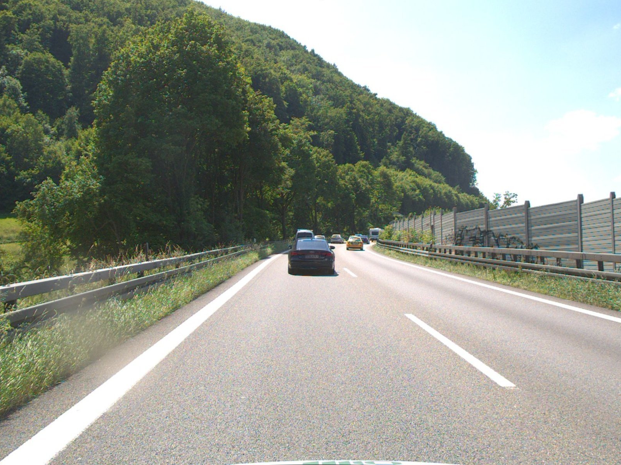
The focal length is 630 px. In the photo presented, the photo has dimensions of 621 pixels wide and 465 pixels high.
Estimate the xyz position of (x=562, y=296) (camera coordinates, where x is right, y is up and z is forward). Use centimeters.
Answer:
(674, -162, 1663)

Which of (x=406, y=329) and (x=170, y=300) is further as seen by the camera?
(x=170, y=300)

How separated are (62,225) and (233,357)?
116ft

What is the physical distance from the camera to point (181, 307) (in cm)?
1313

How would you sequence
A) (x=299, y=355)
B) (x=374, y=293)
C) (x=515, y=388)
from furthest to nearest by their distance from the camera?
(x=374, y=293) → (x=299, y=355) → (x=515, y=388)

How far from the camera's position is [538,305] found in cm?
1437

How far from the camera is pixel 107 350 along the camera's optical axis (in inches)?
321

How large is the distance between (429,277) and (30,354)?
756 inches

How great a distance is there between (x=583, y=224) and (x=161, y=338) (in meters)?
23.1

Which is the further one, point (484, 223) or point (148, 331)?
point (484, 223)

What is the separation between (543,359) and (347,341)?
270cm

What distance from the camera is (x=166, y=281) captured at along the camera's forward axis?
1246 cm

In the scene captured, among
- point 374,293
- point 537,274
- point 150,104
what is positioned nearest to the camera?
point 374,293

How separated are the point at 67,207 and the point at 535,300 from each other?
1205 inches

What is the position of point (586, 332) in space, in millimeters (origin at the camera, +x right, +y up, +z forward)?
(4535, -1567, 10252)

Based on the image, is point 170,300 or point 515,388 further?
point 170,300

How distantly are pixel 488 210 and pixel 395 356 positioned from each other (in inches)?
1138

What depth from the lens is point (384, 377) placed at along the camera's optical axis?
6.70 meters

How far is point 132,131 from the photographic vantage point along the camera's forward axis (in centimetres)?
4072

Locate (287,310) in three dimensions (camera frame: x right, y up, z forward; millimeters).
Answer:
(-466, -1512, 12635)

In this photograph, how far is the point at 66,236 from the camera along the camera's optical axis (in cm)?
4015

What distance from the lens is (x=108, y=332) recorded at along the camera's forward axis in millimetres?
8180

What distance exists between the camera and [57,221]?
37920 mm
